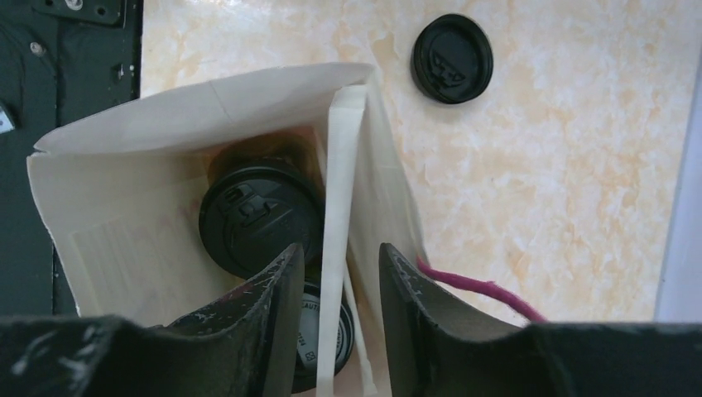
[request] Determine if the end effector, advanced 7.7 cm along its pointing direction, would still be short of the paper bag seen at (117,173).
A. No B. Yes
[reply] A.
[request] How far is the paper bag displaced sideways from the gripper fingers?
A. 10.4 cm to the left B. 10.4 cm to the right
[reply] A.
